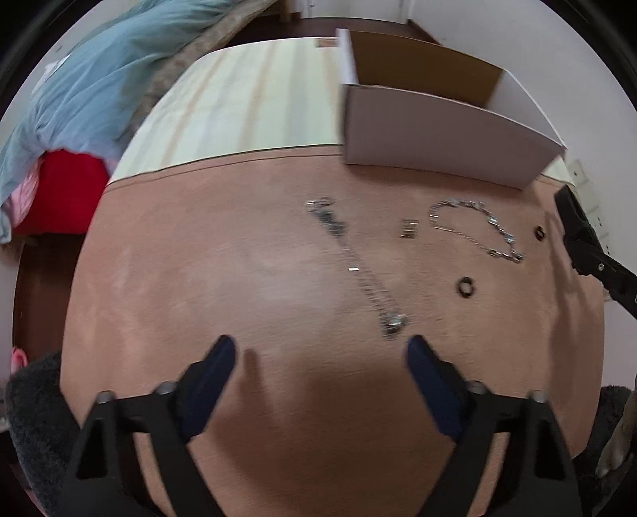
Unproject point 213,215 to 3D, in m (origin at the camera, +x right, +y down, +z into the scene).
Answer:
(-0.076, -0.039, 0.160)

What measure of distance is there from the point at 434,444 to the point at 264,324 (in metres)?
0.133

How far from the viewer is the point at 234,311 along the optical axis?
14.1 cm

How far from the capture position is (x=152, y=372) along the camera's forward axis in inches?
5.07

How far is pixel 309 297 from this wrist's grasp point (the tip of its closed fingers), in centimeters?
2.3

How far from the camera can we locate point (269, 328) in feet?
0.451

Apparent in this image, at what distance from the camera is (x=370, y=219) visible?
0.510 feet

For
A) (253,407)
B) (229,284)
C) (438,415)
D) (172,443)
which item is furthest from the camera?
(229,284)

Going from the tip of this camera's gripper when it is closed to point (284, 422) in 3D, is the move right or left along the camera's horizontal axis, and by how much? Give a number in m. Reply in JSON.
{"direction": "left", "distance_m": 0.020}

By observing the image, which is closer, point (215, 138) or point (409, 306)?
point (409, 306)

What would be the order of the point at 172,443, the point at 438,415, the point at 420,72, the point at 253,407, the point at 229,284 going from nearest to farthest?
the point at 172,443
the point at 438,415
the point at 253,407
the point at 229,284
the point at 420,72

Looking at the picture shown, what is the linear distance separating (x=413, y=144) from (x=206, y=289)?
0.546ft

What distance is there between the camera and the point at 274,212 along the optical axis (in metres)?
0.159

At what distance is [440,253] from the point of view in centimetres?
14.8

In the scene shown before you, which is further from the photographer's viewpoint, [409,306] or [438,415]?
[409,306]

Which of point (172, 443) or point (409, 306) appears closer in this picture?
point (172, 443)

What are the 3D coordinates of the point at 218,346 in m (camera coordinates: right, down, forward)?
(-0.045, 0.034, 0.098)

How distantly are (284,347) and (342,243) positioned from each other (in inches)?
2.82

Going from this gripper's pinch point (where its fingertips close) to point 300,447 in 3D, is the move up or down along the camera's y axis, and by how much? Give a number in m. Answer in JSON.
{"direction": "down", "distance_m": 0.070}

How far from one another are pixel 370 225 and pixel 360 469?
0.512 feet

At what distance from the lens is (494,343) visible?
12.9 centimetres

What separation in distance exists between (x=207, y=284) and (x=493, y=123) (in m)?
0.213

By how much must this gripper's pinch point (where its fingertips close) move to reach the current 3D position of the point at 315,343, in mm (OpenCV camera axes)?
(-2, 7, 4)

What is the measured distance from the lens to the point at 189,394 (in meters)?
0.067

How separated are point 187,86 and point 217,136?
156mm

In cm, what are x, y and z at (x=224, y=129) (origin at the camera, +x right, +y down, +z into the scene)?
(-8.8, -13.0, 18.7)

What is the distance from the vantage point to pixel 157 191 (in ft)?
0.557
